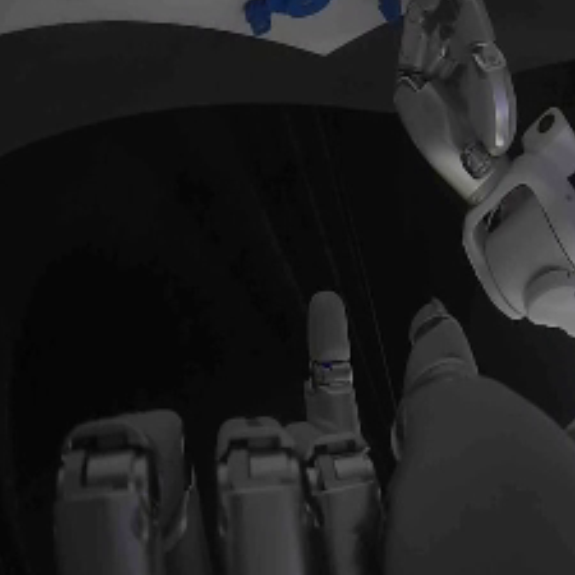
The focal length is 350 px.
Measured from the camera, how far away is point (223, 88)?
40.7cm

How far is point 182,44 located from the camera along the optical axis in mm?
284

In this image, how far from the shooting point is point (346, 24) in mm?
332

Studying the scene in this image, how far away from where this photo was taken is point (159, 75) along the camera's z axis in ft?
1.041

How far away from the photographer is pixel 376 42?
1.299ft

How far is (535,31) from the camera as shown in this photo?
380 mm

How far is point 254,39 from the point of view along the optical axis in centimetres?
32.1
